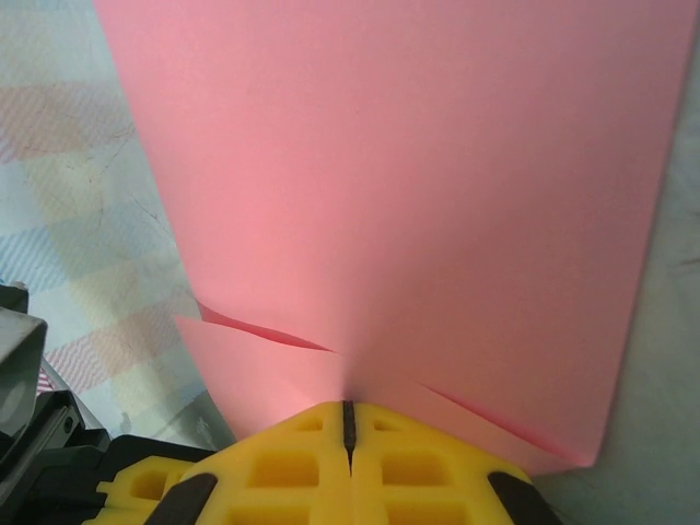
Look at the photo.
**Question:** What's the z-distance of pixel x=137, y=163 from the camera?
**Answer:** about 4.9 inches

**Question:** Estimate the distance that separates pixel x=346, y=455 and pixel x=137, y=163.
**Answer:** about 4.0 inches

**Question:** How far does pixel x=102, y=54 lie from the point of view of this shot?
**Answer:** about 4.5 inches

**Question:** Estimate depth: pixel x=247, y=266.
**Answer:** about 4.0 inches

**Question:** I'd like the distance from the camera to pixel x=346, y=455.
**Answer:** about 2.6 inches

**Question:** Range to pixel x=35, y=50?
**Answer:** about 5.8 inches

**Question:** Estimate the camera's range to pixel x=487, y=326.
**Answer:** about 2.4 inches

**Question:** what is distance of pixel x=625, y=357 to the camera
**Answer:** about 2.0 inches

